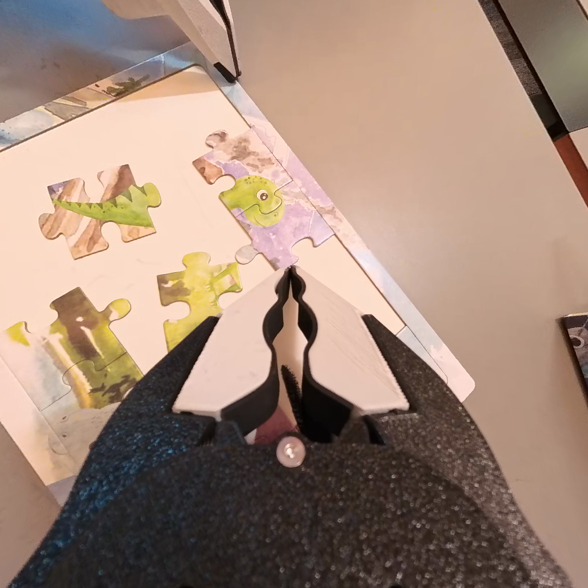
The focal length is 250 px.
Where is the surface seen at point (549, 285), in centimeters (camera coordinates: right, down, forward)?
(19.1, -0.7, 18.4)

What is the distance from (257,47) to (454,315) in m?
0.236

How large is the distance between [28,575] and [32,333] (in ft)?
0.441

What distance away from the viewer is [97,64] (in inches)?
6.26

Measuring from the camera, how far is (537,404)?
0.167 meters

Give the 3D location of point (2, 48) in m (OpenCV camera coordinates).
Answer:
(-0.179, -0.150, 0.151)

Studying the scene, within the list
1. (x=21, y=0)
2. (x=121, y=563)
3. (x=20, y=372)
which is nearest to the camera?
(x=121, y=563)

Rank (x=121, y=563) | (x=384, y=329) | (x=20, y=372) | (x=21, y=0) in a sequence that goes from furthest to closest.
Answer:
(x=21, y=0)
(x=20, y=372)
(x=384, y=329)
(x=121, y=563)

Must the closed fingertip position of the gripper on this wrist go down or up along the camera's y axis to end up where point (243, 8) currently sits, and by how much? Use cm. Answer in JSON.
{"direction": "up", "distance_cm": 19.5}

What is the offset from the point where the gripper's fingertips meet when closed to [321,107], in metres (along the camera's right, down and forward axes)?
(0.020, -0.120, 0.027)

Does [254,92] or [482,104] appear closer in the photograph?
[254,92]

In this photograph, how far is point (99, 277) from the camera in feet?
0.460

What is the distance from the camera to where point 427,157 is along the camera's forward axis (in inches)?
7.33

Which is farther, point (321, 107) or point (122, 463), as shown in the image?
point (321, 107)

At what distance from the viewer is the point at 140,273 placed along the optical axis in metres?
0.144

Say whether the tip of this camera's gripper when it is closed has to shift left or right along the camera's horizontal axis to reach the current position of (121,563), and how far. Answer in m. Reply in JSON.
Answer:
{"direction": "left", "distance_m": 0.026}

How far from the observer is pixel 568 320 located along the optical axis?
175 mm

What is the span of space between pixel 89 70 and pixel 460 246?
274 millimetres

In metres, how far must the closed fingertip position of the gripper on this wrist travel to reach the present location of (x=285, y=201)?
0.048

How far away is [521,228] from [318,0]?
23.7 centimetres

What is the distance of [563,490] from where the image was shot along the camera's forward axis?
0.160m

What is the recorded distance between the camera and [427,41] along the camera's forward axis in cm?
20.3

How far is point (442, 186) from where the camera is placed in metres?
0.184

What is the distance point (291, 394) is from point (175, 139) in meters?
0.176

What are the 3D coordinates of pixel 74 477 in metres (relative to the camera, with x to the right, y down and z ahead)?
(-0.110, 0.092, 0.124)

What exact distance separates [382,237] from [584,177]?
0.197 metres

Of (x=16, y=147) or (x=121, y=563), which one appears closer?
(x=121, y=563)
